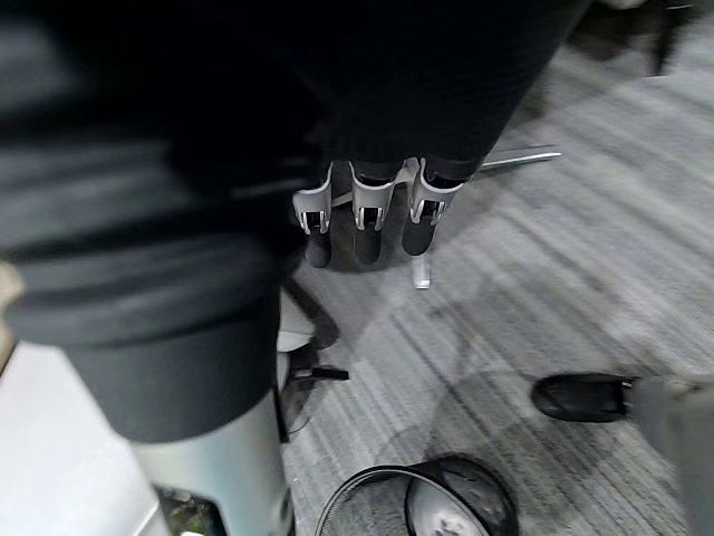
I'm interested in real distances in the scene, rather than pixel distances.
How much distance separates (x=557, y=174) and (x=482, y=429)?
0.47m

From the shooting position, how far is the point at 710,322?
459 millimetres

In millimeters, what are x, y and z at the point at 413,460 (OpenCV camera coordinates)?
(120, 324, 607)

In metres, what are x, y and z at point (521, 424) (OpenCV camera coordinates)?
(0.281, 0.232, 0.542)

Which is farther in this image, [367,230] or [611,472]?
[611,472]

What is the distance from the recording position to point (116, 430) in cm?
7.1

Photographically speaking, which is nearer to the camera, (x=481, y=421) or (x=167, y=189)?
(x=167, y=189)

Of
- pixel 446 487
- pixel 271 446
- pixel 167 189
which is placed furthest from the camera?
pixel 446 487

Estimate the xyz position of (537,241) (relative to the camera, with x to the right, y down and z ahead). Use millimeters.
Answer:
(338, -69, 599)

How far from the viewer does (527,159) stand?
627mm

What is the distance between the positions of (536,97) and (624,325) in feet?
1.50

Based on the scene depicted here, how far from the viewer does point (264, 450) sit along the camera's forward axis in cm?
8.0

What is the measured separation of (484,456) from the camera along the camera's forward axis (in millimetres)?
557

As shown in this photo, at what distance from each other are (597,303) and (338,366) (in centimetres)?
48.5

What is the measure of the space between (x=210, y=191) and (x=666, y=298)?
26.09 inches

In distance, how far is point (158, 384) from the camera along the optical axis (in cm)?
6.3

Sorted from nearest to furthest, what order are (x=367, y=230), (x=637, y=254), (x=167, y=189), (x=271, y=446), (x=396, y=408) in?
(x=167, y=189) → (x=271, y=446) → (x=367, y=230) → (x=637, y=254) → (x=396, y=408)

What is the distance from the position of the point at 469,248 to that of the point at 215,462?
2.131 feet

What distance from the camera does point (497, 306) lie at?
0.60 m

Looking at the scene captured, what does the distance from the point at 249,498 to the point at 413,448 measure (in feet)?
1.99

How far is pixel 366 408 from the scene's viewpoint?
0.68 metres

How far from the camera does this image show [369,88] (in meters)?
0.05

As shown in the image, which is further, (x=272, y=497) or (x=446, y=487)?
(x=446, y=487)
